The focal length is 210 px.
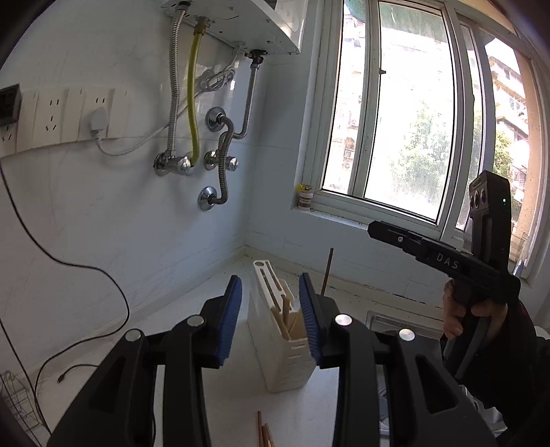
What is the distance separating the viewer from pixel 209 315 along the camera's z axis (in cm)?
8.3

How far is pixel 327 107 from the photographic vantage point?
596 millimetres

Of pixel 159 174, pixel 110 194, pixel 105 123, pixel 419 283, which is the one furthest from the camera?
pixel 419 283

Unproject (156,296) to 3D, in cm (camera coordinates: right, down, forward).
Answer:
(-28.8, 16.3, 45.3)

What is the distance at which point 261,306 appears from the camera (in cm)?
35.2

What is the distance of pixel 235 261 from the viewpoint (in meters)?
0.744

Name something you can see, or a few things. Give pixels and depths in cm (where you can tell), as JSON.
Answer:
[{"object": "window", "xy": [406, 113]}, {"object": "white utensil holder", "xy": [280, 338], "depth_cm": 25.1}]

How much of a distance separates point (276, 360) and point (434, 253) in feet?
0.817

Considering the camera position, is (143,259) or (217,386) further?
(143,259)

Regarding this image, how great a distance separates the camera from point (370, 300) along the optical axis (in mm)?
611

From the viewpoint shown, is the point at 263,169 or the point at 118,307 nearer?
the point at 118,307

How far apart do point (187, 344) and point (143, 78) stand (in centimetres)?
41.8

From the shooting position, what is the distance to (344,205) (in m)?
0.664

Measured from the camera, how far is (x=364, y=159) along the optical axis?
0.631 m

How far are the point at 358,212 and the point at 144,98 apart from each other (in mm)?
660

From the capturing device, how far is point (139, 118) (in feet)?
0.931

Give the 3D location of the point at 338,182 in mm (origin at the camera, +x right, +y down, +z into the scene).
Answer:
(228, -168, 688)

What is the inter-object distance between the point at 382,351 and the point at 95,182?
0.410 metres
